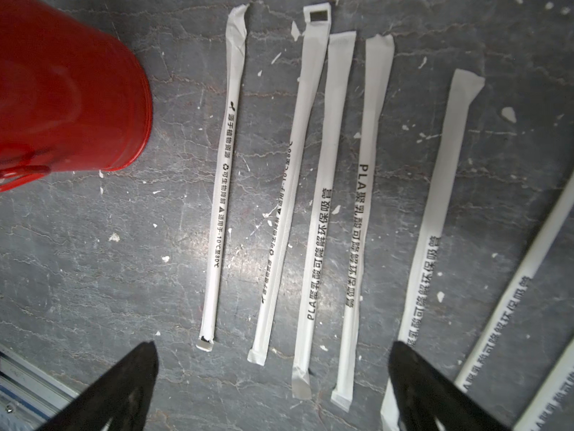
Input: In the direction the gripper is pointing, how far off is the red can?
Output: Roughly 6.3cm ahead of the tips.
Input: Up or down, and how much, to bring the fingers in line with the red can in the wrist camera picture?
Output: I'd say 8.2cm up.
Input: hmm, the red can... left of my hand or right?
Output: Left, no doubt.
